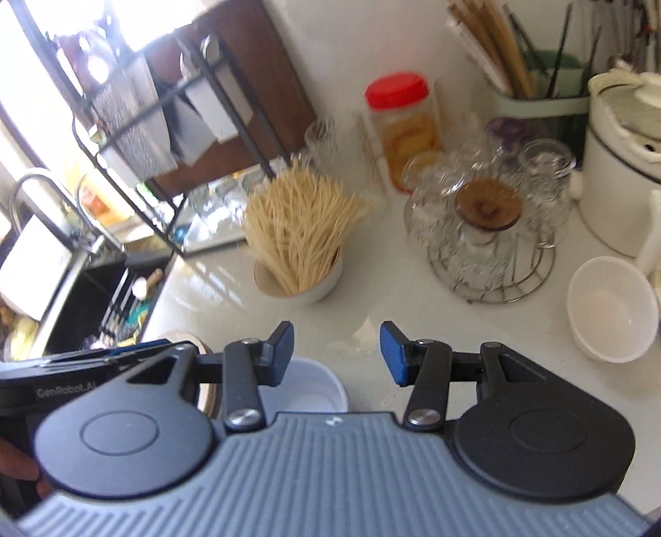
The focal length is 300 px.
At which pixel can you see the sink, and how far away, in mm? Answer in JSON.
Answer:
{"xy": [83, 298], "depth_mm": 854}

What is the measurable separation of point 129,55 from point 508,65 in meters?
0.47

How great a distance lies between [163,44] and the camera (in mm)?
287

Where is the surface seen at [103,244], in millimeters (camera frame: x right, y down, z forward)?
(-666, -26, 698)

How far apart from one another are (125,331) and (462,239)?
0.72 m

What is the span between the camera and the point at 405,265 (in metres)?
0.38

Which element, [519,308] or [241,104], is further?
[241,104]

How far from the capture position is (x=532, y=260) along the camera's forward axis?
0.31 meters

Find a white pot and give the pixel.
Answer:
(620, 165)

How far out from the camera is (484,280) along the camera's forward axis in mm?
321

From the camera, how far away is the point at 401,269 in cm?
38.3

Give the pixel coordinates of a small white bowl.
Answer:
(612, 310)

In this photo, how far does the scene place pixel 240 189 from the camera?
517 mm

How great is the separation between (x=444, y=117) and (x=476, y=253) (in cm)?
22.8

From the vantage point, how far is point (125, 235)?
2.664 feet

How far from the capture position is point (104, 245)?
2.313ft

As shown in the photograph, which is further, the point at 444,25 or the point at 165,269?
the point at 165,269

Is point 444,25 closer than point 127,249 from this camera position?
Yes

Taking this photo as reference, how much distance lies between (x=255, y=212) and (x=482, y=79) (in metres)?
0.36

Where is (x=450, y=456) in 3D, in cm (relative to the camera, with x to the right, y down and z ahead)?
(2.1, 3.6, 4.3)
